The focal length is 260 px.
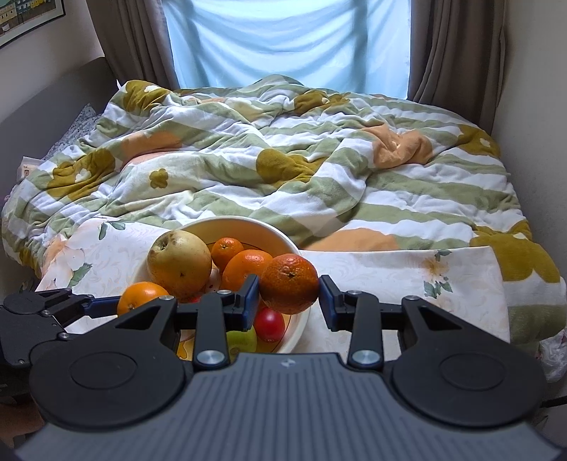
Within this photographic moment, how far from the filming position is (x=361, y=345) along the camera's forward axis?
0.207 feet

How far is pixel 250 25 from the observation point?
1.09 metres

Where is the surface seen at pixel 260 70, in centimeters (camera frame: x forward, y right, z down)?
(126.1, -14.2, -79.6)

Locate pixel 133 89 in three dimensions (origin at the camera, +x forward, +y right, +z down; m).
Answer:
(0.894, -0.658, -0.552)

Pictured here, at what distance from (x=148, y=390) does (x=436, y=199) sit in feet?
2.25

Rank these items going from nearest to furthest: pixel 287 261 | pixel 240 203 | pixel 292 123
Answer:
pixel 287 261, pixel 240 203, pixel 292 123

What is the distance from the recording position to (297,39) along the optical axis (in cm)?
110.5

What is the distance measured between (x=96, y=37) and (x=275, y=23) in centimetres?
112.8

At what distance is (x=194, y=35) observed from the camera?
1.16 metres

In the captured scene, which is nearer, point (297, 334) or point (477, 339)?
point (477, 339)

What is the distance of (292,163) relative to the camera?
64.4cm

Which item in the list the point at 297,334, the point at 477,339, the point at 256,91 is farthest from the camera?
the point at 256,91

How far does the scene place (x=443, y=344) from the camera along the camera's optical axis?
5.5 centimetres

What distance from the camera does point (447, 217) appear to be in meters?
0.51

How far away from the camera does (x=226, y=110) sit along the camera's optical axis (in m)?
0.84

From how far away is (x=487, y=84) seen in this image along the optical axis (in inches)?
31.11

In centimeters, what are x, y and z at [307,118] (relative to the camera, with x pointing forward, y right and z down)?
(90.9, 7.5, -36.1)

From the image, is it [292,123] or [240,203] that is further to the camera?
[292,123]

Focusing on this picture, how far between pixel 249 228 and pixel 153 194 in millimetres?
514

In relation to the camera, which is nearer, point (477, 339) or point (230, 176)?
point (477, 339)

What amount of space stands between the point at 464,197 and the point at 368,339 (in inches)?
26.13

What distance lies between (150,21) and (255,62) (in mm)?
637

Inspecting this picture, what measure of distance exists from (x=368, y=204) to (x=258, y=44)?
1091 millimetres
